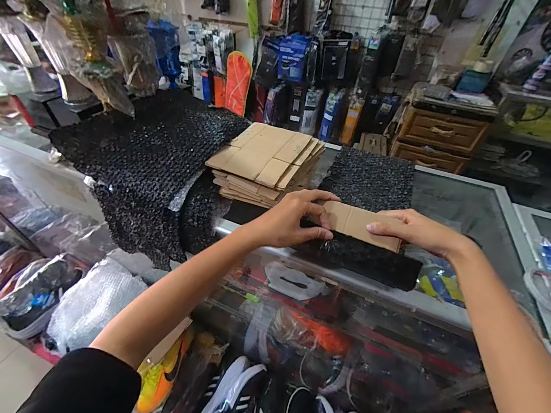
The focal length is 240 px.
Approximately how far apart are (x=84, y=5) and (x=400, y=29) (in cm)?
173.1

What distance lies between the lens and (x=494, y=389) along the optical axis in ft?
0.840

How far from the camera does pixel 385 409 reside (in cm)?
86.0

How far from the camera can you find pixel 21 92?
0.687 m

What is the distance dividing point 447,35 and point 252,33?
129.0 cm

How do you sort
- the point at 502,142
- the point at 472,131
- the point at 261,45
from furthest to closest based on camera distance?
the point at 261,45 → the point at 502,142 → the point at 472,131

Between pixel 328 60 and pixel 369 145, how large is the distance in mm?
655

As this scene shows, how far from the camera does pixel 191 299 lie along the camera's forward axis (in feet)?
1.042

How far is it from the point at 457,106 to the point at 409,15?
0.645 metres

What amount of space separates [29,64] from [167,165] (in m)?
0.487

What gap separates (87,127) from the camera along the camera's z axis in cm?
53.3

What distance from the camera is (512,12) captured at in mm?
1255

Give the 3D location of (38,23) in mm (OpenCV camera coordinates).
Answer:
(-481, -372, 494)

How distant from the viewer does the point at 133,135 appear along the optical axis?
0.574 metres

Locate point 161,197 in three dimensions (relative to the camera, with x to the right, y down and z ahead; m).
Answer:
(-0.223, -0.018, 0.479)

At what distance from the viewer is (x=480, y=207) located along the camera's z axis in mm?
604

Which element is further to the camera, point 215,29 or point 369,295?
point 215,29

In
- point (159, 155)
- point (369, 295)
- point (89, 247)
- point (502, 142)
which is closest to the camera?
point (369, 295)

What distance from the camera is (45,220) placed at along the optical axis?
147.5 centimetres

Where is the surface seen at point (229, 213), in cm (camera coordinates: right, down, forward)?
(-9.5, 1.5, 50.7)

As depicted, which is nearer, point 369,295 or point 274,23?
point 369,295

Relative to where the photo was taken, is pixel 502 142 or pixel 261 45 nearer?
pixel 502 142

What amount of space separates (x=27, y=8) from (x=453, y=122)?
1.724 m
